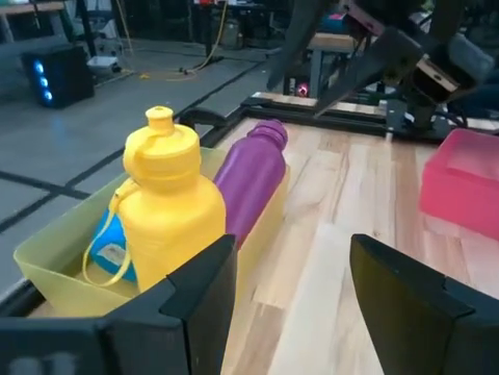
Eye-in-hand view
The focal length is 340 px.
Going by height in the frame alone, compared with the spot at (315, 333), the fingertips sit higher.
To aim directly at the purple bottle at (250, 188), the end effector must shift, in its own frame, down.
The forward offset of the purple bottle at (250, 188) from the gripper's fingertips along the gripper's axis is 24 cm.
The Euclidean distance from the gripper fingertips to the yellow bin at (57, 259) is 31 cm.
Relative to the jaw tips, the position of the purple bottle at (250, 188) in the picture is higher.
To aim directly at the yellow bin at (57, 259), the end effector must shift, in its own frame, down.
